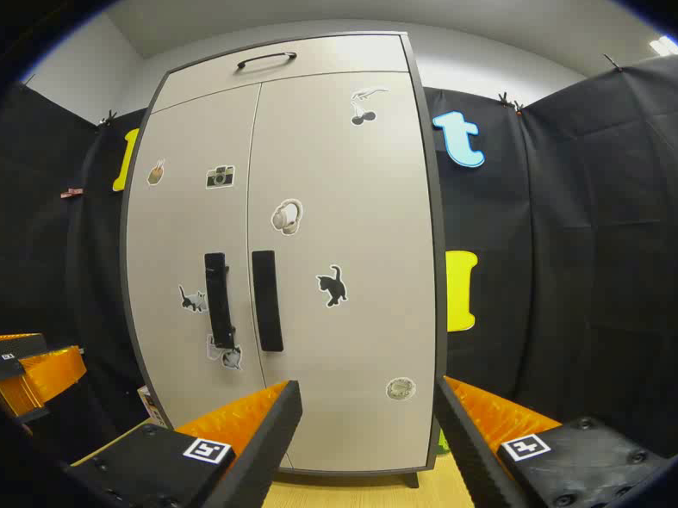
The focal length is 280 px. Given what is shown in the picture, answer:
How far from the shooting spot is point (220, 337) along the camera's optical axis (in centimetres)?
33.9

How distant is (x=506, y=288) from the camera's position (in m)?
0.837

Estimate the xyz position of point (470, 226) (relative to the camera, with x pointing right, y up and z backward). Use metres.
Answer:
(0.454, 0.113, -0.871)

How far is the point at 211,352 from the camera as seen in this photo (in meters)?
0.374

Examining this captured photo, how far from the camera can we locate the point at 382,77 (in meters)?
0.358

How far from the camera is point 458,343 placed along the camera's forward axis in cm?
85.0

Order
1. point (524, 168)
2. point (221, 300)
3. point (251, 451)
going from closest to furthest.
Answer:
point (251, 451) < point (221, 300) < point (524, 168)

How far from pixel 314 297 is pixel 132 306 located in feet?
1.160

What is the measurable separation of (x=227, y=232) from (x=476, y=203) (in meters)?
0.836

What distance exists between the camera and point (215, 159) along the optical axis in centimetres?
37.7

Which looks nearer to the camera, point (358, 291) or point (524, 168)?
point (358, 291)

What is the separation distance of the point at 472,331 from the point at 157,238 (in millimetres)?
957

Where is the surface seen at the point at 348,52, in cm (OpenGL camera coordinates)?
(0.4, 41.1, -36.6)

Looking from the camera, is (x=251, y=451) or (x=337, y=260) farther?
(x=337, y=260)

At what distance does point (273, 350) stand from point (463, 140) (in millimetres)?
1015

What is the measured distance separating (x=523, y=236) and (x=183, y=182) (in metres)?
1.021

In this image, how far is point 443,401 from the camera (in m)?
0.111

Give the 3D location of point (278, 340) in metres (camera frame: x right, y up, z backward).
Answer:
(-0.082, -0.129, -0.343)

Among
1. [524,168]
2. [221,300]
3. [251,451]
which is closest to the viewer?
[251,451]

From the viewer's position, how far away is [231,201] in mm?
373

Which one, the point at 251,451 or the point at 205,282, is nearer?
the point at 251,451

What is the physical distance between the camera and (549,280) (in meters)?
0.780

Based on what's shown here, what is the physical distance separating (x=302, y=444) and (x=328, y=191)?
0.467 metres
